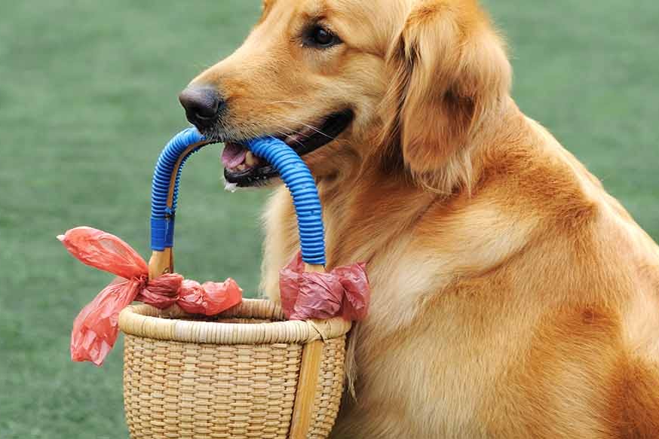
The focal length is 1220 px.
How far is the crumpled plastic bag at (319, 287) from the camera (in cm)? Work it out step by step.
Endpoints: (279, 287), (369, 287)
Actual size ~ 19.0 cm
Apparent size = 369 - 279 = 90 px
Depth = focal length * actual size / apparent size = 1220 * 19.0 / 90 = 257.6 cm
